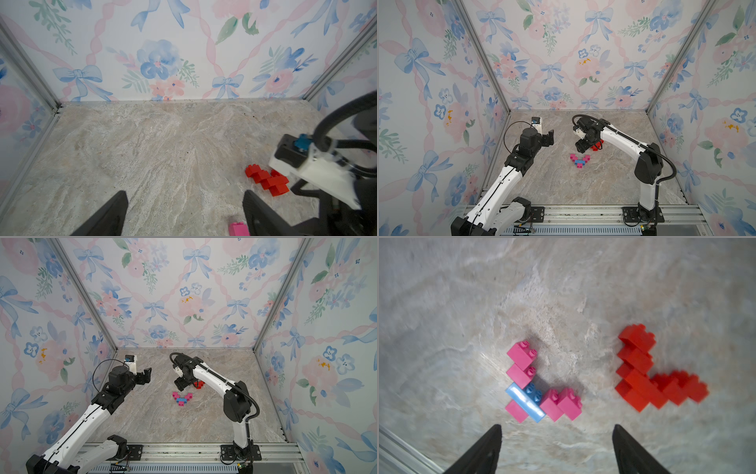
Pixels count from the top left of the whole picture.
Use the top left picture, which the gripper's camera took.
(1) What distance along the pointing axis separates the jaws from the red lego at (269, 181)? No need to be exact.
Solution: It's 19 cm.
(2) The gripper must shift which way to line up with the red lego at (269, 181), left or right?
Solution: Hmm, right.
